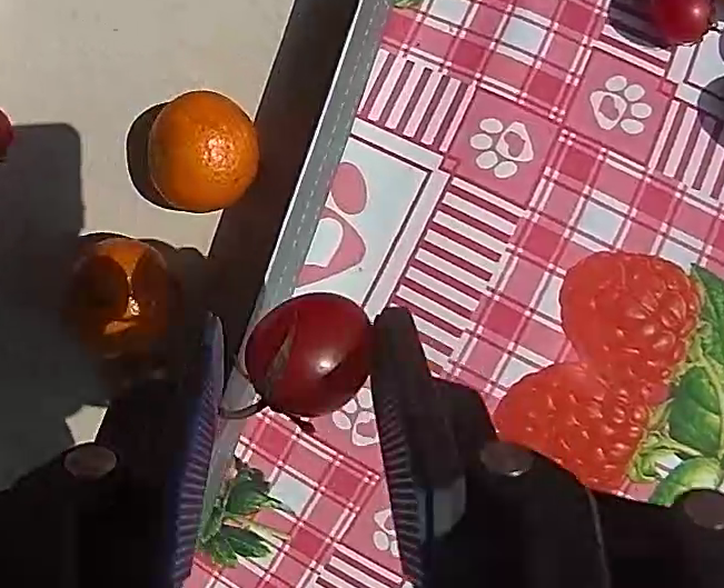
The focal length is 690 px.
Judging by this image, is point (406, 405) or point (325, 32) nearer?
point (406, 405)

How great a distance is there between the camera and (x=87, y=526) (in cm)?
7.0

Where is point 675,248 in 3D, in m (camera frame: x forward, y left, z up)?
(0.196, -0.097, 0.010)

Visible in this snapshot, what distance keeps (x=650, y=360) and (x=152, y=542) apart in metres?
0.169

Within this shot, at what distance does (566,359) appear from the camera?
0.205 meters

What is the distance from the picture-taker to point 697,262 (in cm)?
19.4

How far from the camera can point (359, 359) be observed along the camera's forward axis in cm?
11.8

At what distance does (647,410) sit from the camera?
198 millimetres

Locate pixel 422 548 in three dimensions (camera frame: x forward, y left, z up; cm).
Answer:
(7.6, -0.7, -3.0)

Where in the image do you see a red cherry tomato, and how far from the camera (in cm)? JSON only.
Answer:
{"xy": [309, 354], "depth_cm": 11.5}

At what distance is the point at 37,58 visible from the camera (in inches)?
9.69

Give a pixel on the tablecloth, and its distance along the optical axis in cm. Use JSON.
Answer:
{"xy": [532, 202], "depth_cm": 20.6}

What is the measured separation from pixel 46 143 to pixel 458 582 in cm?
23.6

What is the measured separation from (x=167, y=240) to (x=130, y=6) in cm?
9.5

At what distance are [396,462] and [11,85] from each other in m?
0.242

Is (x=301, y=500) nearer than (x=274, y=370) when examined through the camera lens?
No

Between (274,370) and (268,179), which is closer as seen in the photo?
(274,370)

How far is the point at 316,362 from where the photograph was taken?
11.4 centimetres

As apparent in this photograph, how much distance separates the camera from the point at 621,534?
7.5 cm
